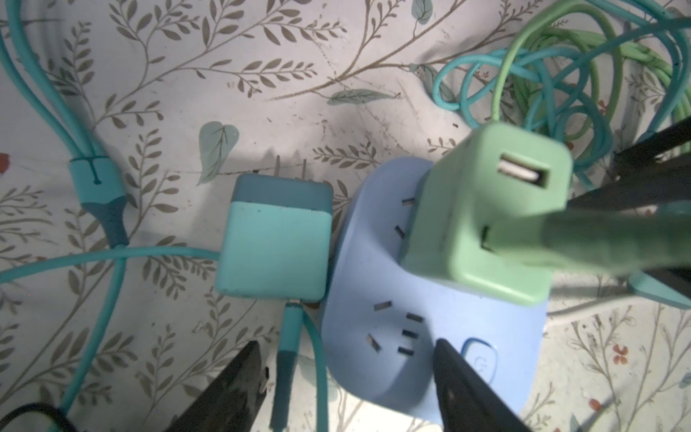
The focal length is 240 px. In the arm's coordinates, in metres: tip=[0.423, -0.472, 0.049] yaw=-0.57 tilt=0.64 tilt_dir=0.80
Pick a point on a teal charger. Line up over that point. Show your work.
Teal charger: at (274, 252)
Spot straight below the gripper: (343, 355)
Error right in the image ≈ -0.027 m
Error up in the image ≈ 0.037 m
Image right, in the arm's axes = (cos(yaw), sin(yaw)) = (cos(-0.57), sin(-0.57)) = (0.842, -0.540)
Image up, in the arm's axes = (-sin(yaw), cos(yaw)) = (0.540, 0.842)
Move = error right * image right + error up * image up = -0.027 * (0.842, -0.540) + 0.037 * (0.540, 0.842) = (-0.003, 0.046) m
Goal = tip + move = (0.423, -0.472) + (-0.003, 0.046) = (0.420, -0.426) m
Length of the move = sqrt((-0.003)^2 + 0.046^2) = 0.046 m
Lined up already (within 0.02 m)? 0.046 >= 0.02, so no
